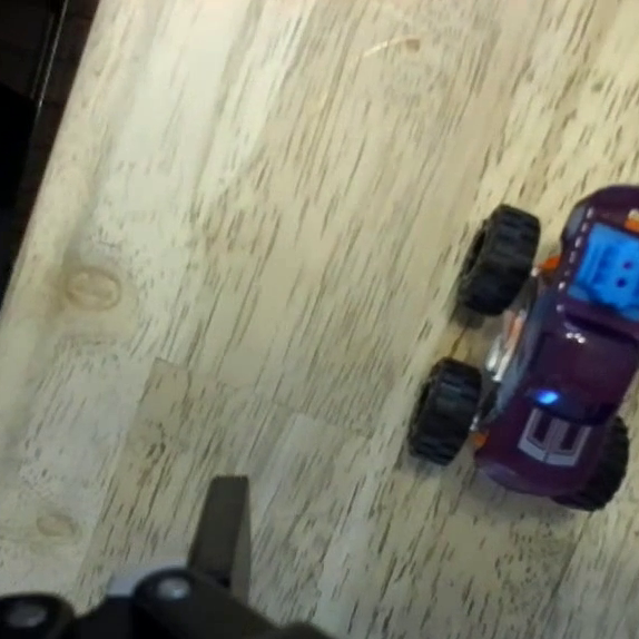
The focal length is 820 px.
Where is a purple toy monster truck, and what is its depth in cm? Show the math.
Pixel: (592, 310)
Edges: (507, 486), (608, 187)
Span in pixels = √((608 - 507)² + (486 - 187)²) = 316 px
True span ≈ 7.0 cm
Distance = focal length × true span / span in pixels = 820 × 7.0 / 316 = 18.2 cm
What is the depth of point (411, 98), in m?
0.211
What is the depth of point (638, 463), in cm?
23.0
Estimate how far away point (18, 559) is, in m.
0.230
